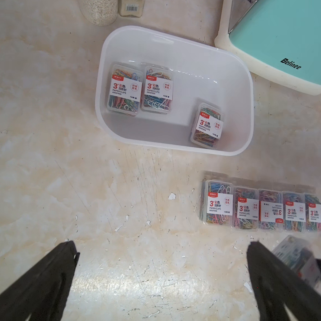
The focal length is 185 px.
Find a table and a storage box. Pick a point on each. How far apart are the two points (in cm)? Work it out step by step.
Table: pixel (5, 133), depth ≈ 26.5 cm
Storage box: pixel (250, 105), depth ≈ 30.1 cm
Difference in the image plane ≈ 37.2 cm
Depth difference = 30.1 − 26.5 = 3.6 cm
Straight-line distance = √(difference in the image plane² + depth difference²) = √(37.2² + 3.6²) = 37.4 cm
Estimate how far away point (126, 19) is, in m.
0.33
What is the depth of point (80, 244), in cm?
27.0
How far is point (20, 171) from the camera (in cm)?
26.3
